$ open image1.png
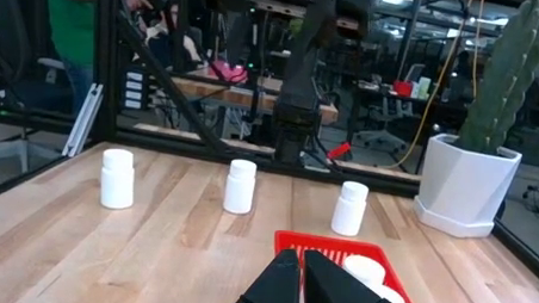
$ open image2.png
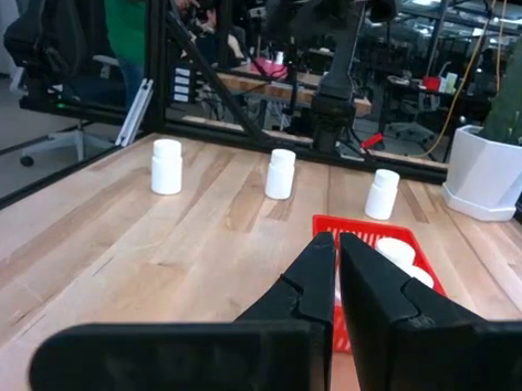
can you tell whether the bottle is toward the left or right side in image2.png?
Left.
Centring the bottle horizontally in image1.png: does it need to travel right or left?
Right.
